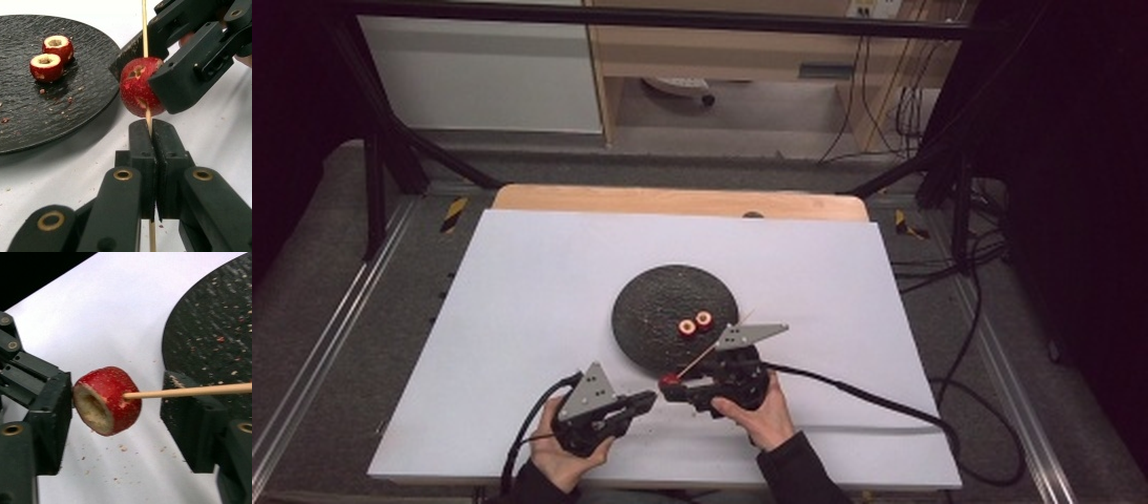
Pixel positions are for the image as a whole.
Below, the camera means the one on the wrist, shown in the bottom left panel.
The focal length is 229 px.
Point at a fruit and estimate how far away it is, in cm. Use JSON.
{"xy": [107, 399], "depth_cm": 8.4}
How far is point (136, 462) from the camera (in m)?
0.153
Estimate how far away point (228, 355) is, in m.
0.162
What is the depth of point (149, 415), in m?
0.172
